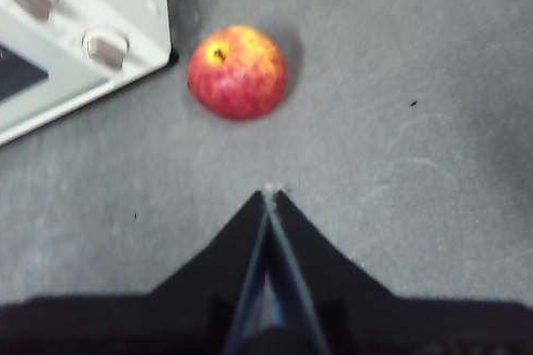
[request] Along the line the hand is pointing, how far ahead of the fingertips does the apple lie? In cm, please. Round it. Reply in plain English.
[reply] The remaining forward travel before the fingers are even with the apple is 24 centimetres.
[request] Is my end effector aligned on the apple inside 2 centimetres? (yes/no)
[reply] no
